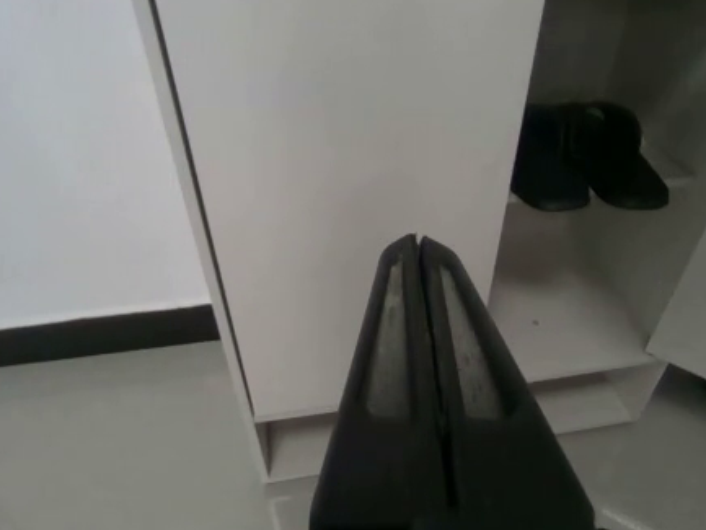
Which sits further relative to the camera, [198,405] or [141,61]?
[198,405]

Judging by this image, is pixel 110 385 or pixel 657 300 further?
pixel 110 385

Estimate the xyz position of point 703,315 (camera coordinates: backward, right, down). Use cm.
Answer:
(-54.3, 36.9, 5.3)

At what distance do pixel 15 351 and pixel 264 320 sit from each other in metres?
0.521

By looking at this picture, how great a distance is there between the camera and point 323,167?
0.377 meters

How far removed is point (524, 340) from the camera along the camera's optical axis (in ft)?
2.097

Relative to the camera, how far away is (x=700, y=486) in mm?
637

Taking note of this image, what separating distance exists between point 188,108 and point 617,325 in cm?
56.6

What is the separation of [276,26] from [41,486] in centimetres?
63.4

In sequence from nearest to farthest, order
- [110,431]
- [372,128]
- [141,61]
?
[372,128]
[141,61]
[110,431]

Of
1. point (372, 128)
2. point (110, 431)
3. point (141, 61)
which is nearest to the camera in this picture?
point (372, 128)

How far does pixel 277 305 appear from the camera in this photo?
44.8 cm

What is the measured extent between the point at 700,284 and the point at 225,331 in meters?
0.468

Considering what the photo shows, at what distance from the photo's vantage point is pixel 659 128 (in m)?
0.582

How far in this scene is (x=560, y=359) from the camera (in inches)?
24.43

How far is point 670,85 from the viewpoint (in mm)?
555

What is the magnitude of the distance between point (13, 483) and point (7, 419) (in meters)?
0.098

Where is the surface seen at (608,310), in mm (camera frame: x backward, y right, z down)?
(-672, 330, 59)

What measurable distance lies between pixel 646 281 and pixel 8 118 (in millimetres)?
748

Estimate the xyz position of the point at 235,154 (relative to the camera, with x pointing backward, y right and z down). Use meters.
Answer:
(-0.357, -0.077, -0.073)

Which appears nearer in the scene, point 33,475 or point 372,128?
point 372,128

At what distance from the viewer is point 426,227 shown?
42.7cm

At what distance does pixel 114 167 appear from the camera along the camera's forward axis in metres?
0.642
